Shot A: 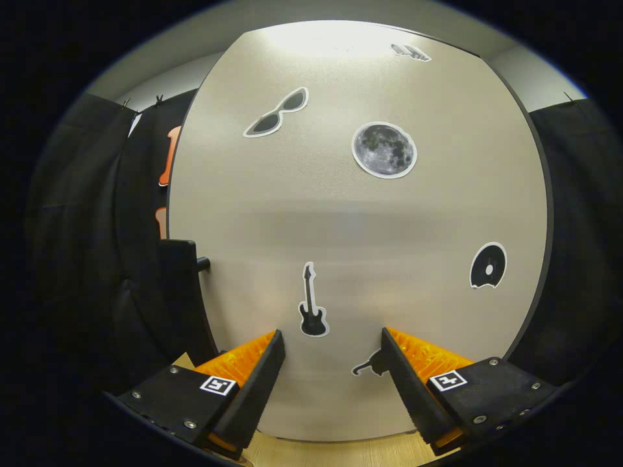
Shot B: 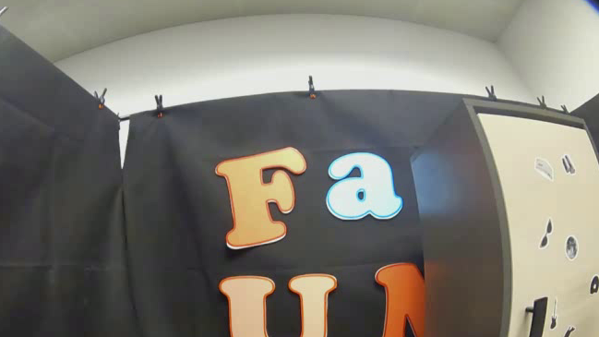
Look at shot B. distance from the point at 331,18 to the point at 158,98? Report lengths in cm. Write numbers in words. One hundred fifty centimetres.
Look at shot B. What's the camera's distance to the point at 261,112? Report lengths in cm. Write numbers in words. One hundred nine centimetres.
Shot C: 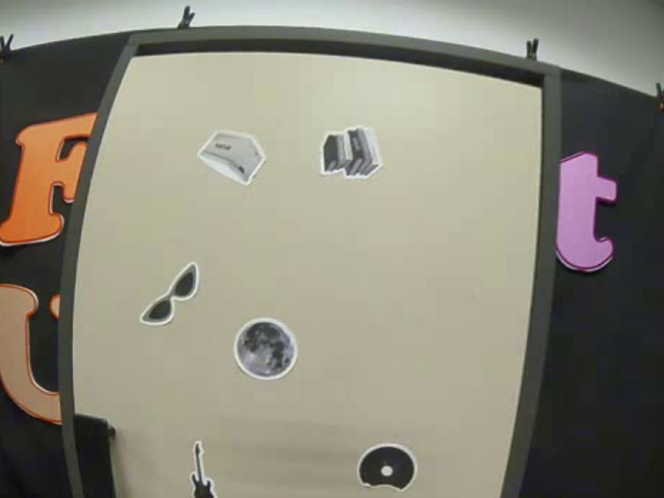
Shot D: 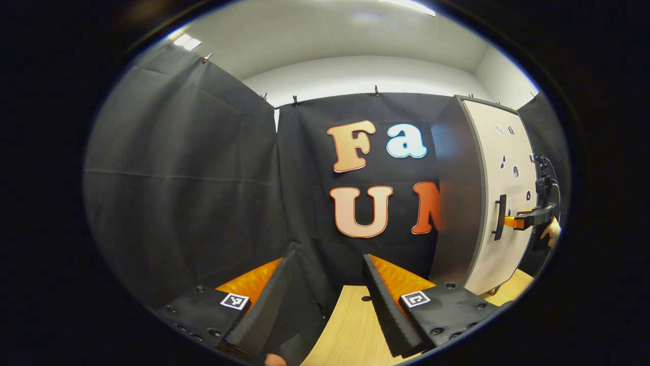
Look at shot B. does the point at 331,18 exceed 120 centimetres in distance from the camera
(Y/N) Y.
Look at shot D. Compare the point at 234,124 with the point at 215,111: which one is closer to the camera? The point at 215,111.
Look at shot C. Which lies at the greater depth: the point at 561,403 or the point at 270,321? The point at 561,403.
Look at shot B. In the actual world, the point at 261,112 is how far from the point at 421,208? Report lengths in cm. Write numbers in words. Sixty-eight centimetres.
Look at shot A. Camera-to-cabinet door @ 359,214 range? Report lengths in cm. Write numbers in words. Thirteen centimetres.
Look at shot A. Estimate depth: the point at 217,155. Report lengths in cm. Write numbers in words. Fourteen centimetres.
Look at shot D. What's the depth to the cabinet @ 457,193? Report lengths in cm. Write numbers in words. Forty-seven centimetres.
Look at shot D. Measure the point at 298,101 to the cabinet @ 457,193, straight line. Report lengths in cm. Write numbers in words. One hundred twenty-three centimetres.
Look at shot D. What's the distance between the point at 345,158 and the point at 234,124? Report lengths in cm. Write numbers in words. Sixty-four centimetres.
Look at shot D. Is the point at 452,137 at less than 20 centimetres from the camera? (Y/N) N.
